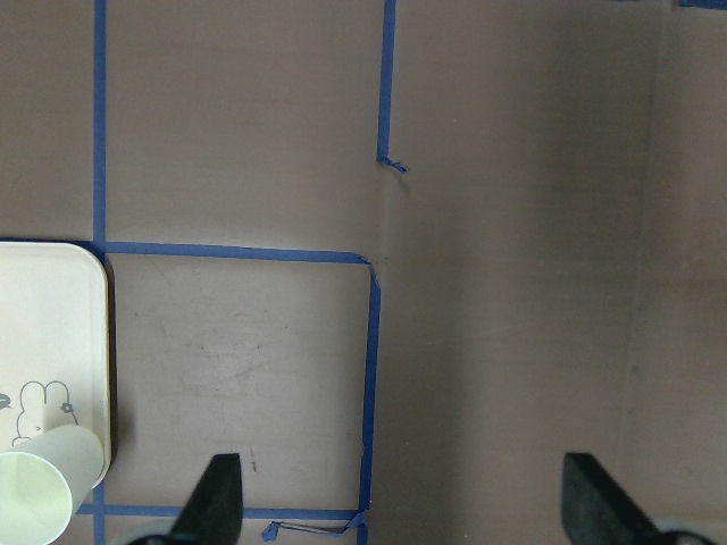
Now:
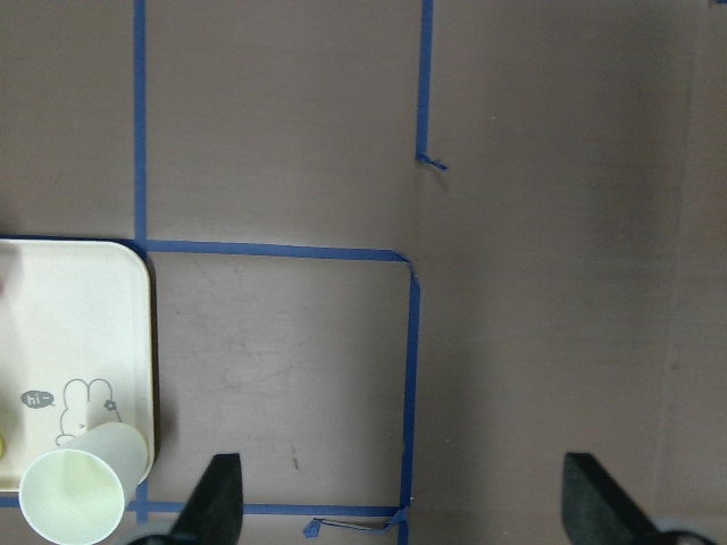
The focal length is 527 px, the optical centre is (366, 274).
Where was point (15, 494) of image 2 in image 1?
out of view
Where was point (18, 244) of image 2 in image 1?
out of view
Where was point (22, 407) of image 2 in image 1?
out of view
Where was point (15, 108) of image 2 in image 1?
out of view
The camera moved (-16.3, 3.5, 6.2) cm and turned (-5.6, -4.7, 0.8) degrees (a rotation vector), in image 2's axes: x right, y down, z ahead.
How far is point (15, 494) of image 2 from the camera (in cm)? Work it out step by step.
Same point in image 1: out of view, so can't triangulate
Estimated depth: about 43.9 cm
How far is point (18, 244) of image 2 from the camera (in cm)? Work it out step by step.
Same point in image 1: out of view, so can't triangulate
Estimated depth: about 42.3 cm
